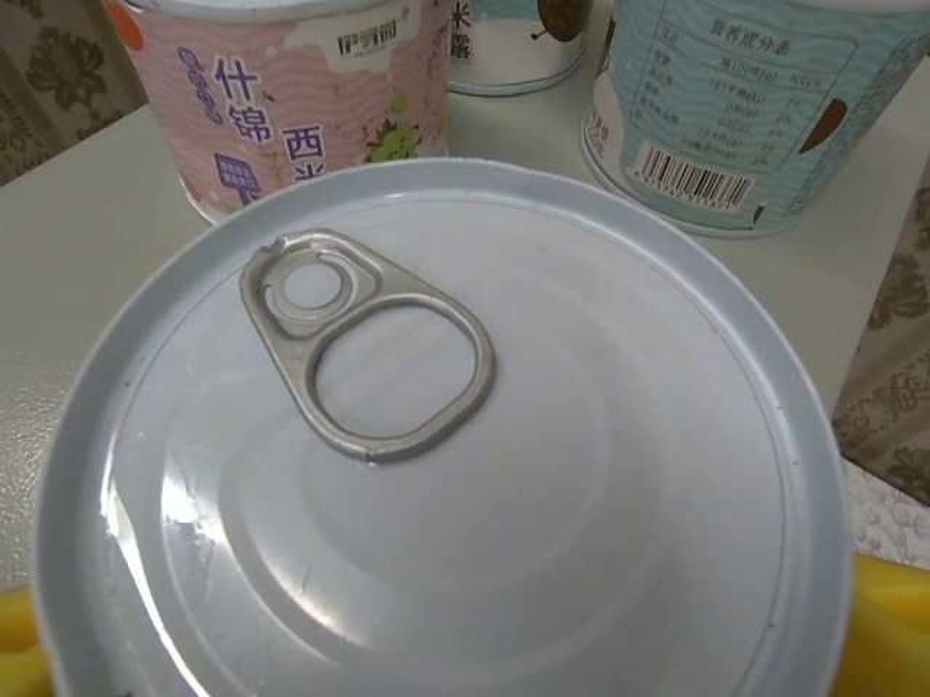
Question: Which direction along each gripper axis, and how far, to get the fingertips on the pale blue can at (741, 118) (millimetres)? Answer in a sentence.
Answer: The hand-frame displacement from the fingertips to the pale blue can at (741, 118) is 62 mm right, 65 mm up and 68 mm forward.

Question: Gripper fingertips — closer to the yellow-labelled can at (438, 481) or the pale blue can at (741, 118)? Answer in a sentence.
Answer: Of the yellow-labelled can at (438, 481) and the pale blue can at (741, 118), the one the claw is nearest to is the yellow-labelled can.

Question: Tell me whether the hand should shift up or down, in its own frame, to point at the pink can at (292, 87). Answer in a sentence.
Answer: For pointing at the pink can at (292, 87), the required vertical shift in the end effector's frame is up.

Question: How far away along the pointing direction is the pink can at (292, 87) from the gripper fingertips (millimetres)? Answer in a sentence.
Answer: Projected onto the approach axis, the distance from the fingertips to the pink can at (292, 87) comes to 49 mm.

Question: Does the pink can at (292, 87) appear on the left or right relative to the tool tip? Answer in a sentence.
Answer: To line up with the pink can at (292, 87), the gripper must shift left.

